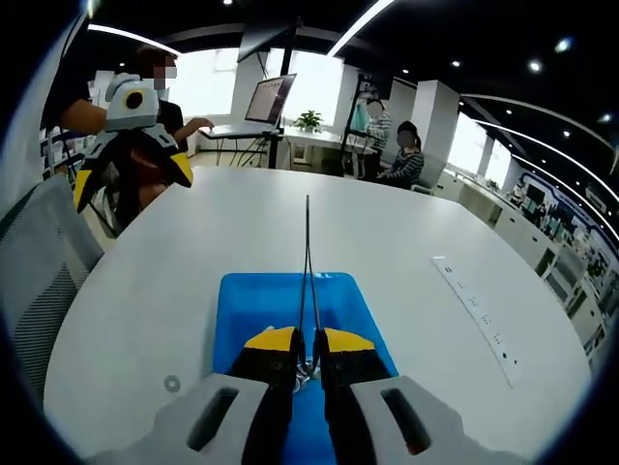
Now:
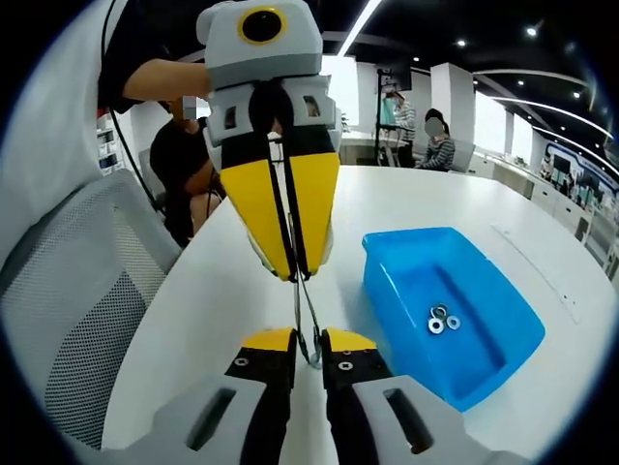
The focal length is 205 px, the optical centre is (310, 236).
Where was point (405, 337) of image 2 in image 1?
hidden
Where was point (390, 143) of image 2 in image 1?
[357, 149]
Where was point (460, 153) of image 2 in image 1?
[429, 169]
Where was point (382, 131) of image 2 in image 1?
[351, 136]
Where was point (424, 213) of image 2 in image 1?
[346, 237]
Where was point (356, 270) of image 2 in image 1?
hidden
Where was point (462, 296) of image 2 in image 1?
hidden
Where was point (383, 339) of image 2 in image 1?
hidden
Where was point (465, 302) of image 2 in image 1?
hidden
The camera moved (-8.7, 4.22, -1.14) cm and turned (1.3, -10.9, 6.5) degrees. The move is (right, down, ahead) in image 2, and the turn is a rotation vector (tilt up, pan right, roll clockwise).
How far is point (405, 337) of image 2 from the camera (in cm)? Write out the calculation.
Same point in image 1: hidden, so can't triangulate
Depth ≈ 11.6 cm
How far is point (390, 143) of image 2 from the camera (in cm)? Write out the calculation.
Same point in image 1: (357, 149)
Lens distortion: too large to triangulate
Depth ≈ 192.9 cm
